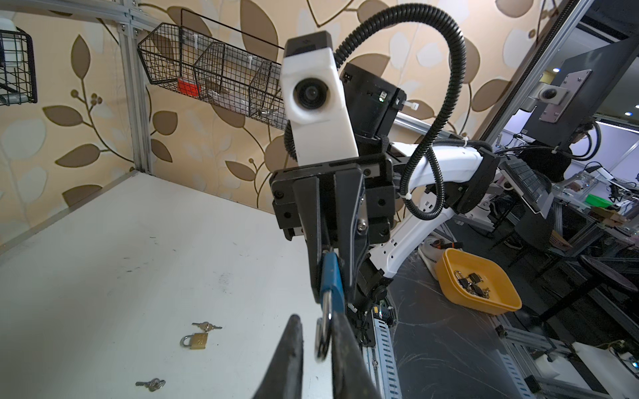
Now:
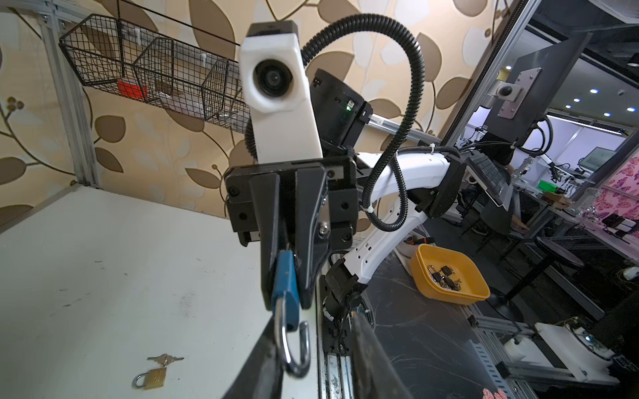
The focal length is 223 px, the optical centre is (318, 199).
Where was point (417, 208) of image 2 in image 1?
[445, 205]
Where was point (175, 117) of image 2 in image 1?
[220, 113]
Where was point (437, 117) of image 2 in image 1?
[473, 120]
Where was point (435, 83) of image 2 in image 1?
[471, 85]
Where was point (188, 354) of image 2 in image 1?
[226, 325]
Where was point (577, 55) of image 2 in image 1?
[633, 57]
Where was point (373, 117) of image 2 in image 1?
[406, 115]
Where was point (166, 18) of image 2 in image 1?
[220, 24]
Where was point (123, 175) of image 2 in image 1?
[172, 164]
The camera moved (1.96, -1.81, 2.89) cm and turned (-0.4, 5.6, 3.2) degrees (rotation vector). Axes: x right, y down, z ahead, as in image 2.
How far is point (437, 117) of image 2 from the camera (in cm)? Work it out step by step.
Match in image 1: (473, 120)
Lens distortion: small
With the camera's turn undone = (473, 120) rotated by (0.4, -5.6, -3.2) degrees = (439, 115)
Parallax in x = 439 - 437 = 2 px, too small to triangulate
Depth: about 66.5 cm
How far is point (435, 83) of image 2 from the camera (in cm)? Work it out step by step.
Match in image 1: (471, 85)
Lens distortion: small, but non-square pixels can throw off triangulation
Depth: about 61.8 cm
